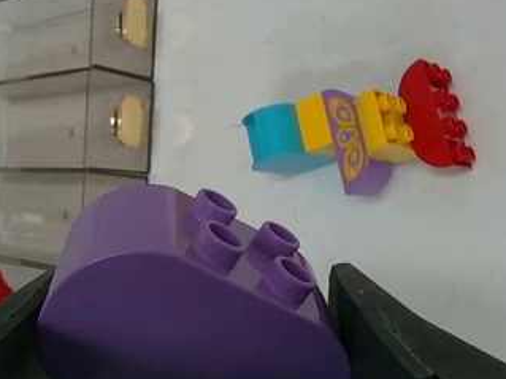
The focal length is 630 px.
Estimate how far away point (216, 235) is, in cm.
12.7
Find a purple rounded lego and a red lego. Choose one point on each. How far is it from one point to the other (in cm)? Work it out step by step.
Purple rounded lego: pixel (186, 327), depth ≈ 11.5 cm
Red lego: pixel (433, 105), depth ≈ 33.9 cm
Offset in the image plane ≈ 14.1 cm
Depth offset = 33.9 - 11.5 = 22.4 cm
Straight-line distance = √(offset in the image plane² + depth offset²) = √(14.1² + 22.4²) = 26.5 cm
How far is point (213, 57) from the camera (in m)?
0.485
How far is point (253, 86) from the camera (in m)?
0.459
